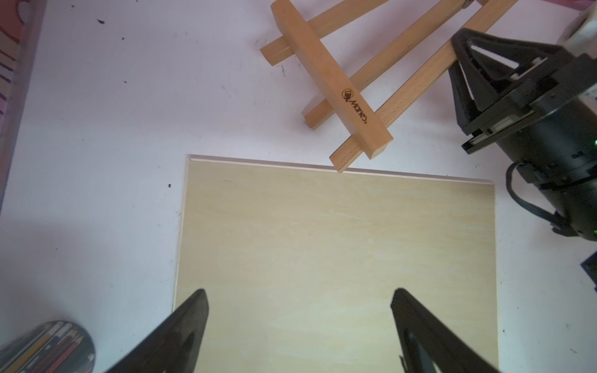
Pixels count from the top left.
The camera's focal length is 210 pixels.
Q: Depth to the pale wooden easel seen at x=387, y=61, please. Tell me briefly.
A: Somewhere near 23.8cm.
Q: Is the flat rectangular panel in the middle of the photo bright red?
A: No, the panel is a pale tan colour.
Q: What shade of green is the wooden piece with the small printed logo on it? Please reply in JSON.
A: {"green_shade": null, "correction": "The wooden piece with the printed logo is not green; it is a light brown wood colour."}
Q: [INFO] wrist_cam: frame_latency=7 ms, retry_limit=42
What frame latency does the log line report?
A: The log line reports a frame latency of 7 ms.
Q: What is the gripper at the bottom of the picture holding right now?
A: The gripper isn't holding anything; its dark fingers are apart with nothing gripped between them.
